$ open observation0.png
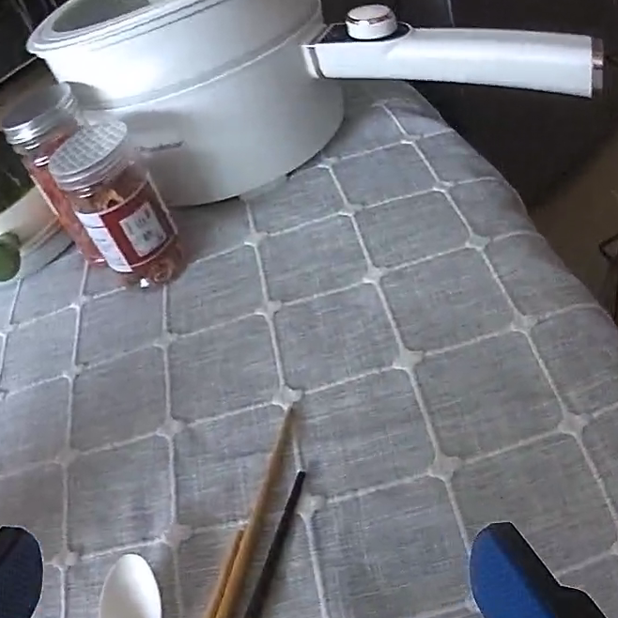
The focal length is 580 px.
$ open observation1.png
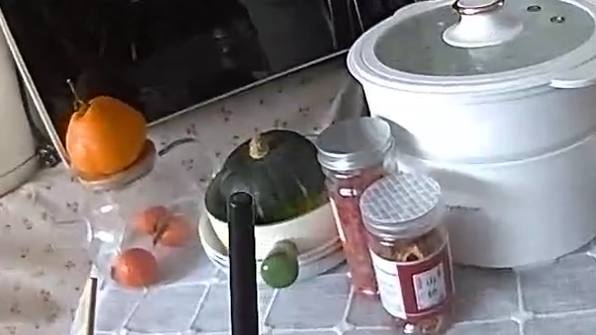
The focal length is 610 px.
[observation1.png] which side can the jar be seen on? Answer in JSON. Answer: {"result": "right"}
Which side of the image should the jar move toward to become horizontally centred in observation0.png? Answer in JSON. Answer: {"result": "right"}
